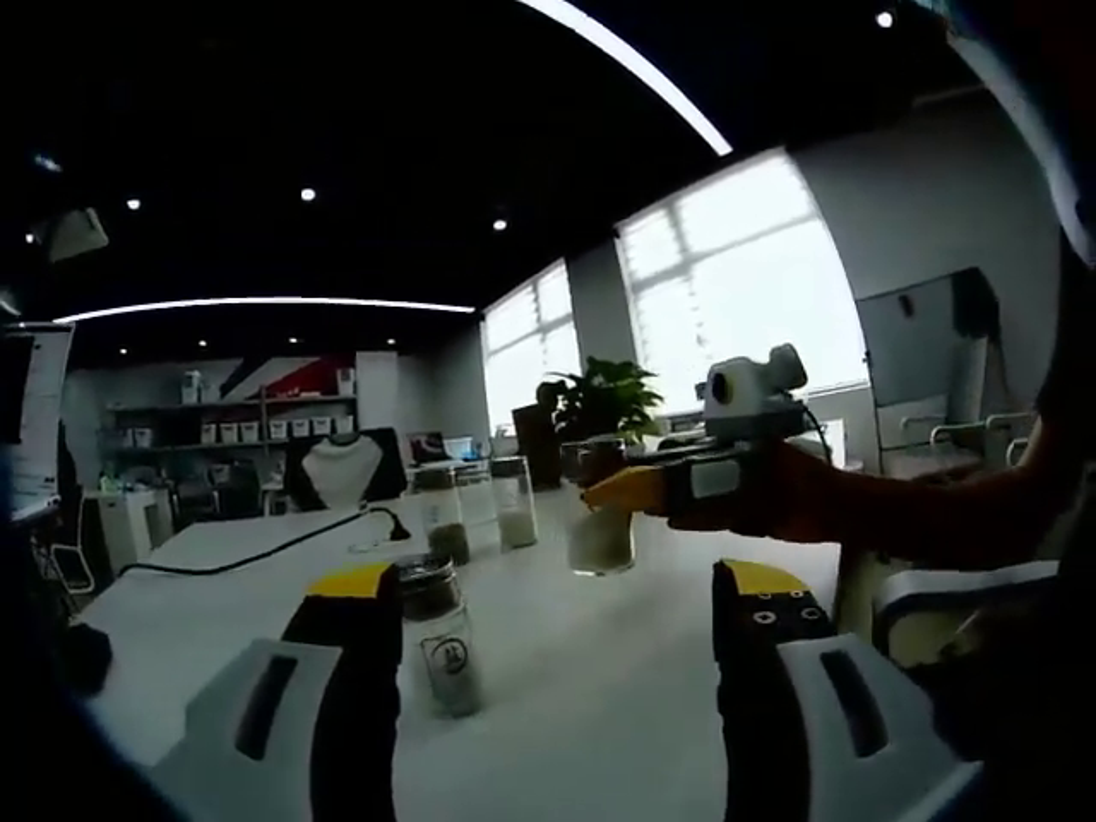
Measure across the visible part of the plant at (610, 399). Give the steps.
Physical size ≈ 38.1 cm
Endpoints: (538, 398), (659, 401)
Size in the image = sqrt((659 - 538)^2 + (401 - 398)^2) = 121 px
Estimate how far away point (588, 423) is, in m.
1.045
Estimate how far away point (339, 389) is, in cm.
437.8
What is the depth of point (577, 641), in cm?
20.9
